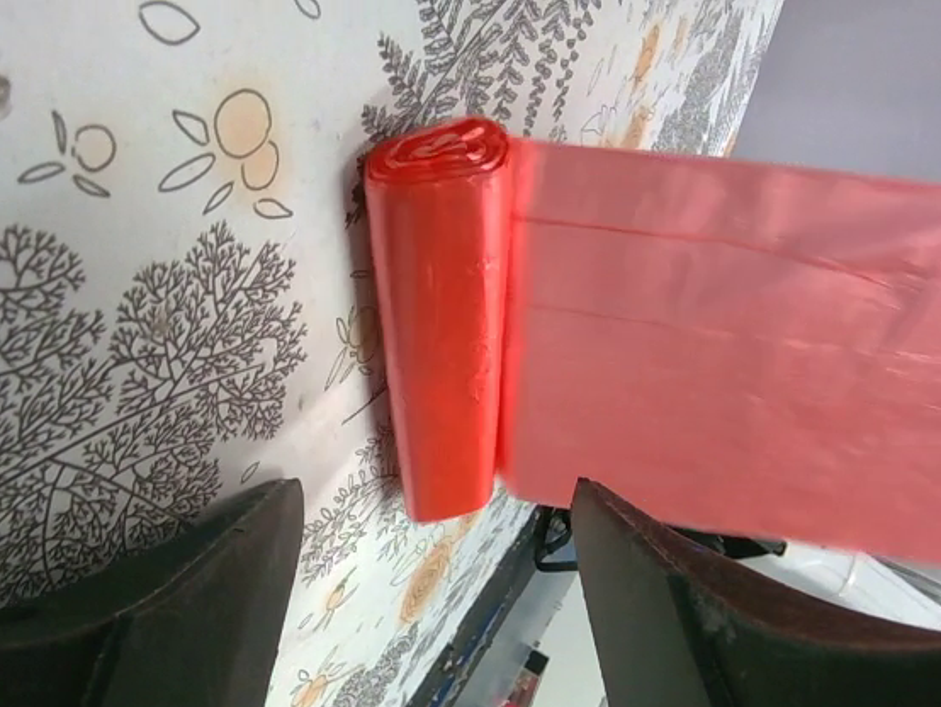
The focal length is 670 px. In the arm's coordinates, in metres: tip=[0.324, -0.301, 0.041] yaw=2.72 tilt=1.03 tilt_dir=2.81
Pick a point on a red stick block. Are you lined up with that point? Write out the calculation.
Red stick block: pixel (439, 184)
Going straight down, the gripper lands at: (329, 441)
Error right in the image ≈ 0.020 m
Error up in the image ≈ 0.061 m
Image right, in the arm's axes = (cos(yaw), sin(yaw)) = (cos(2.72), sin(2.72)) = (-0.912, 0.409)
Image up, in the arm's axes = (-sin(yaw), cos(yaw)) = (-0.409, -0.912)
Move = error right * image right + error up * image up = 0.020 * (-0.912, 0.409) + 0.061 * (-0.409, -0.912) = (-0.043, -0.047) m
Goal = tip + move = (0.324, -0.301) + (-0.043, -0.047) = (0.281, -0.348) m
Distance to move = sqrt((-0.043)^2 + (-0.047)^2) = 0.064 m
Lined up (within 0.02 m)? 0.064 >= 0.02, so no
